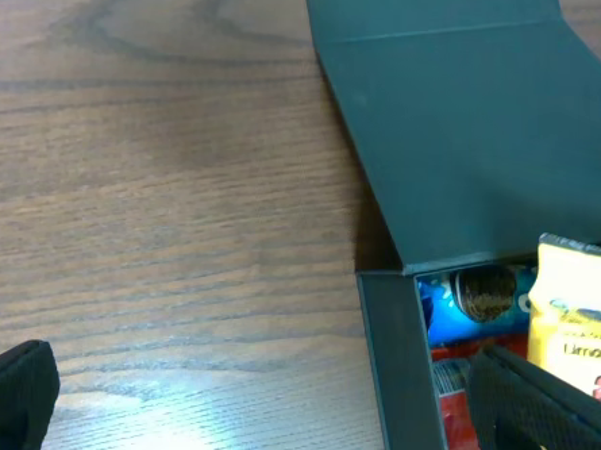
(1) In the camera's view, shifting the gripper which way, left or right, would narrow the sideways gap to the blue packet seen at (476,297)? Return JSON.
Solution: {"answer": "right"}
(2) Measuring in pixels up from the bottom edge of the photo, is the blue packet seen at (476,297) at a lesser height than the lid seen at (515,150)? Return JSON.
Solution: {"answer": "yes"}
